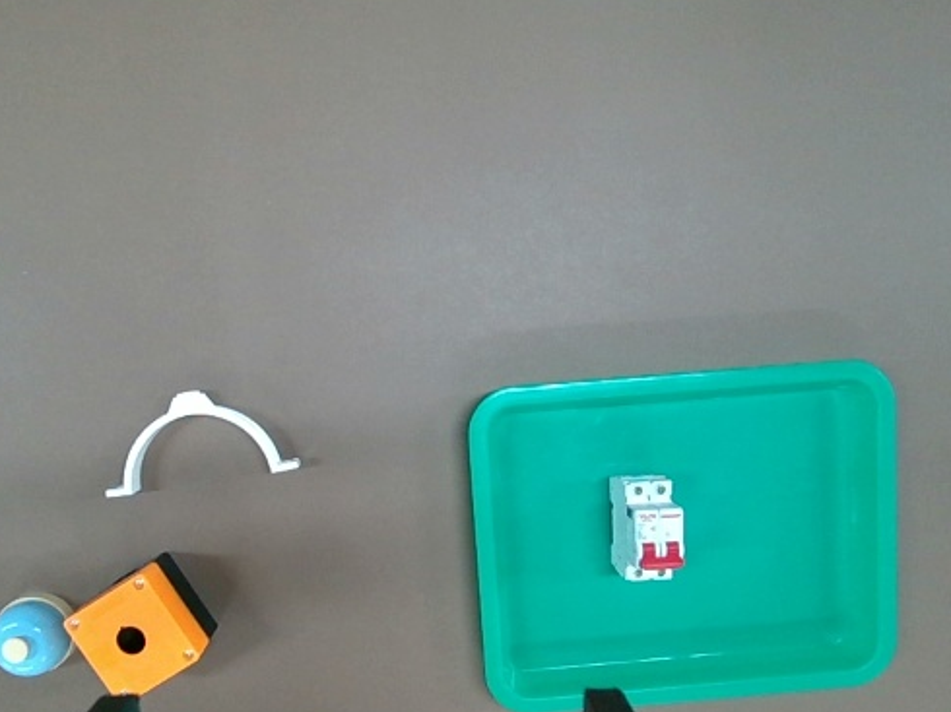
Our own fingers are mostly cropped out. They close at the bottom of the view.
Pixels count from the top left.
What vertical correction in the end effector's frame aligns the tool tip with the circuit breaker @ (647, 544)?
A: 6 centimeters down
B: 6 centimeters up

A: 6 centimeters down

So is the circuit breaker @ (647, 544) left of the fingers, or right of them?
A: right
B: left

A: right

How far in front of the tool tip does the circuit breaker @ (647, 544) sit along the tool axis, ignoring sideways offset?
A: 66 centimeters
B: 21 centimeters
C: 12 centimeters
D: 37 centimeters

D: 37 centimeters

